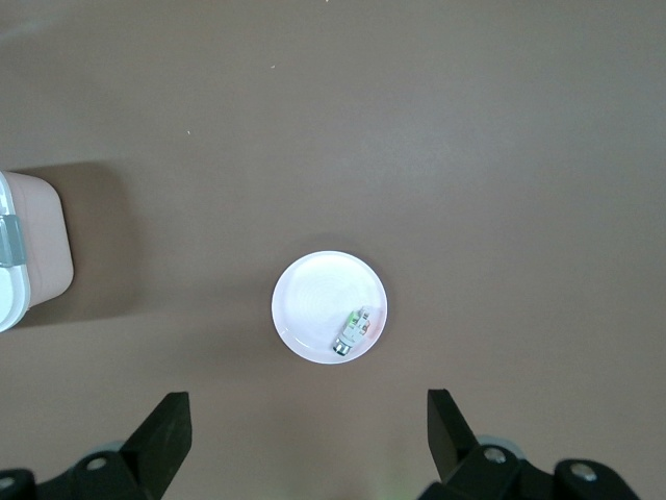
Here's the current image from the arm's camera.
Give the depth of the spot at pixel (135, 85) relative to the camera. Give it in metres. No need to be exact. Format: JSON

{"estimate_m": 0.63}

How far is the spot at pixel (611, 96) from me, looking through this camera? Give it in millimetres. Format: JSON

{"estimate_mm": 608}

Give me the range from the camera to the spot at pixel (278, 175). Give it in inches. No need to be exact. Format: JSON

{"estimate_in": 25}

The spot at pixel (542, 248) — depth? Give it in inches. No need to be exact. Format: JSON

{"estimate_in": 25}

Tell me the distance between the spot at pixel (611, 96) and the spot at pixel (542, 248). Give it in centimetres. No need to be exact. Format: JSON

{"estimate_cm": 25}

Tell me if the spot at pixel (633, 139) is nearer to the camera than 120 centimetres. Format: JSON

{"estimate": true}

